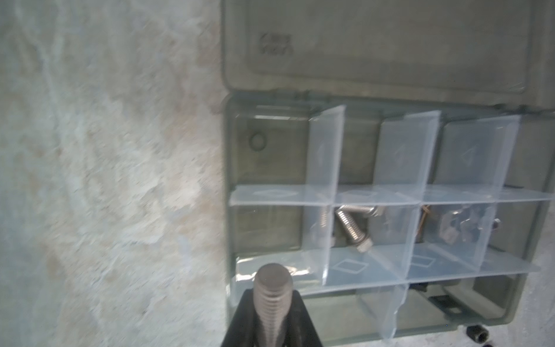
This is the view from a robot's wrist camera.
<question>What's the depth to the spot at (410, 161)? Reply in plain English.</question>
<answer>The camera is 0.166m from the spot at (410, 161).</answer>
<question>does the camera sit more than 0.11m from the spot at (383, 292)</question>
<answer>yes</answer>
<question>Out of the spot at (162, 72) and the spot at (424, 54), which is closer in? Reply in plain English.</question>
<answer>Should be the spot at (162, 72).</answer>
